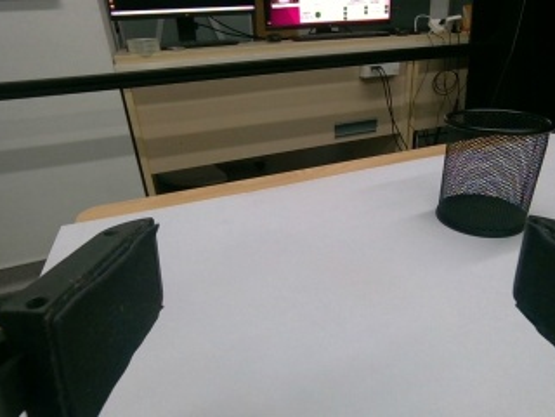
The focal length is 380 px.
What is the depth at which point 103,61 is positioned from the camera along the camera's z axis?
4.021 feet

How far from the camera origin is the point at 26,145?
1.257 m

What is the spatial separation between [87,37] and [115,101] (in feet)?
0.665

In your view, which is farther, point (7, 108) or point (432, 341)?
point (7, 108)

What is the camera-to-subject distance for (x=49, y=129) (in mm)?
1260

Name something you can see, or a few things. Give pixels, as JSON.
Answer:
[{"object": "black mesh cup", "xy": [493, 171]}]

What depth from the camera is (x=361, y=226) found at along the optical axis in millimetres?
365

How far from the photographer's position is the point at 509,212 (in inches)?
12.57

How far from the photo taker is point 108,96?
50.35 inches

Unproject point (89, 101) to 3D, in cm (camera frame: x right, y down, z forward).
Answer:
(-61.7, -35.1, 126.7)

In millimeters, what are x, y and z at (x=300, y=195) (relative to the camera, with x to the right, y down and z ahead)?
(28, -15, 442)

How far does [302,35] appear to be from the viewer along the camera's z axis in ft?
5.740

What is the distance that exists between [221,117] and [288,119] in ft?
0.908

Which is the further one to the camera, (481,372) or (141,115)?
(141,115)

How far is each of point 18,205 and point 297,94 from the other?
107.4cm

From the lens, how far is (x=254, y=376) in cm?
21.6

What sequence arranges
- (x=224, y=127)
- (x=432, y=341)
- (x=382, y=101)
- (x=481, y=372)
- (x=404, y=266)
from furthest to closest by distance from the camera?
(x=382, y=101) → (x=224, y=127) → (x=404, y=266) → (x=432, y=341) → (x=481, y=372)

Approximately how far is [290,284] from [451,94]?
175.0 cm
